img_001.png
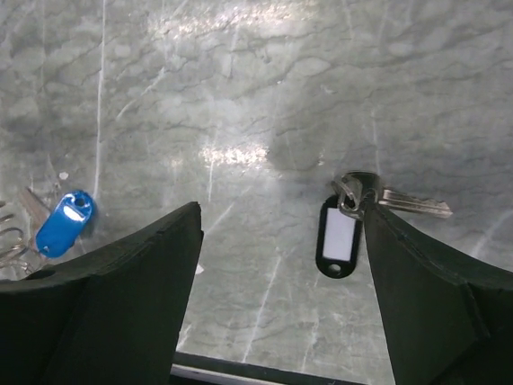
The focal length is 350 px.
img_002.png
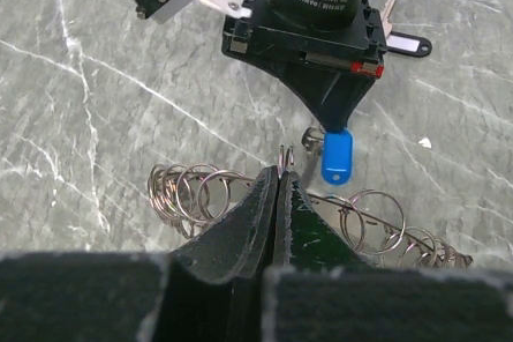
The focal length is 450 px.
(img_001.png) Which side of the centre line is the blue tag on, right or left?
Left.
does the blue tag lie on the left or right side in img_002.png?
Right.
